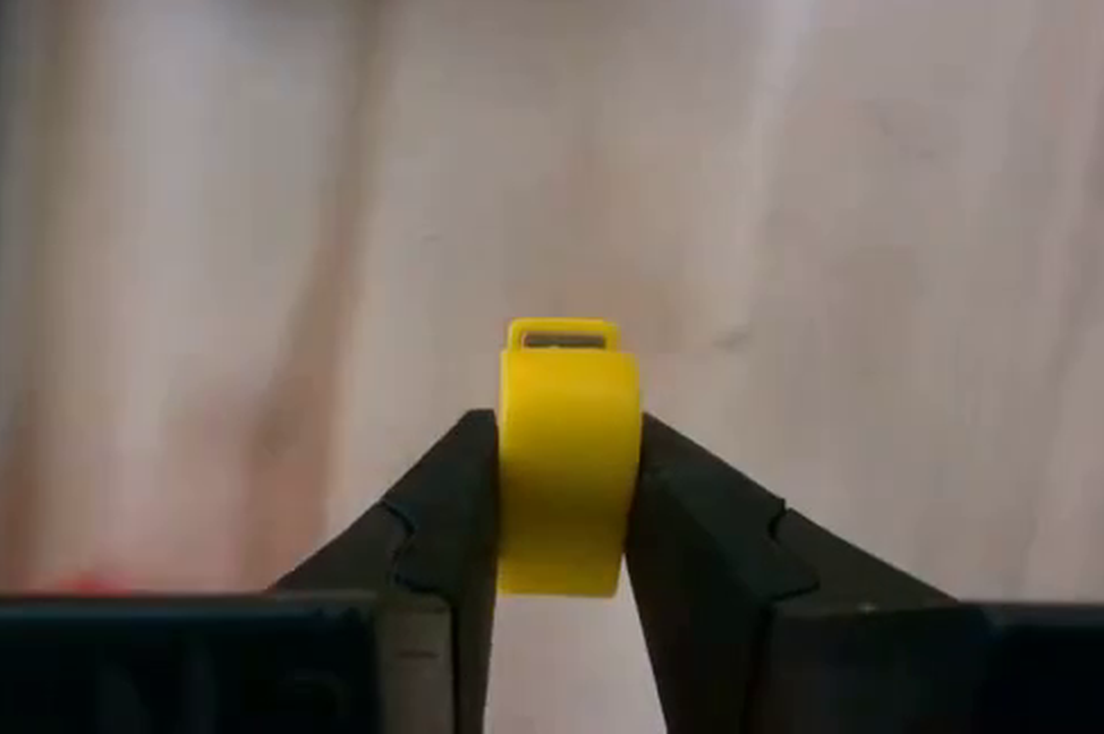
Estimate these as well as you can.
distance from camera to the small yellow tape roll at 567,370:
0.09 m.
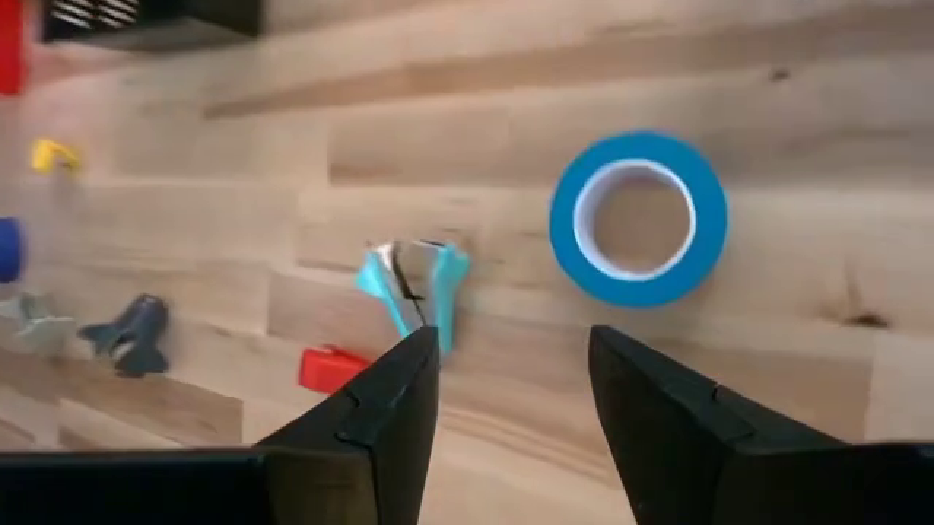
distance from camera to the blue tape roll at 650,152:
0.16 m.
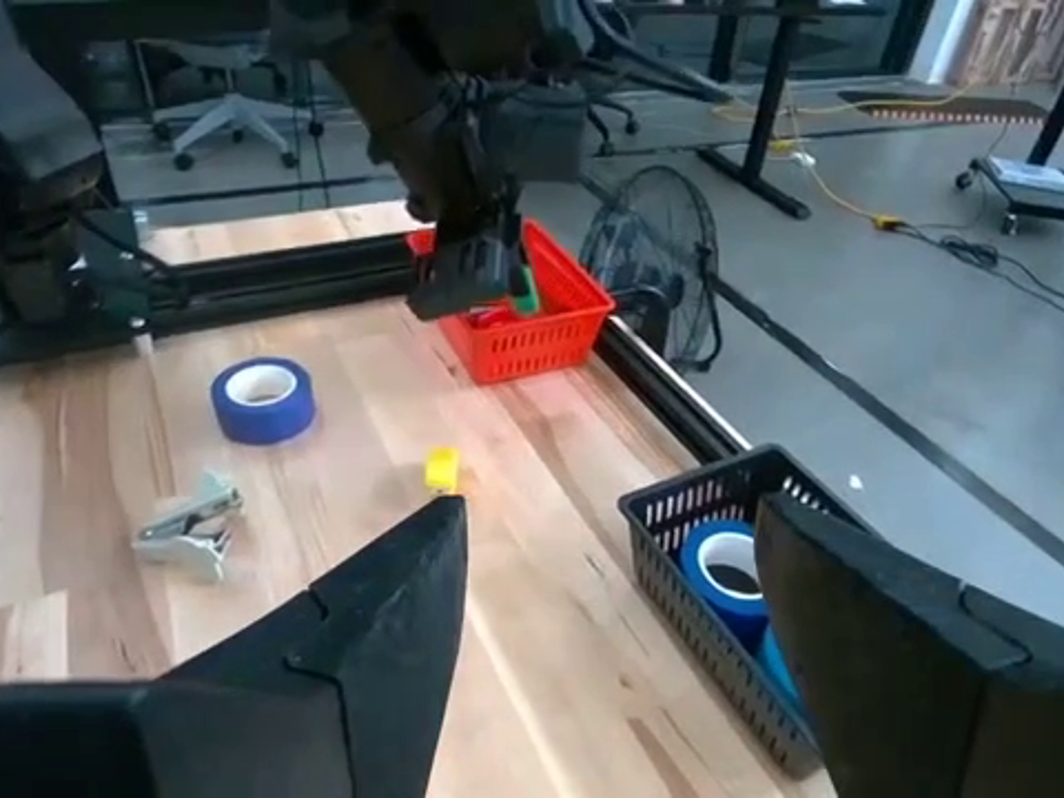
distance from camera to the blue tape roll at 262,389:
0.47 m.
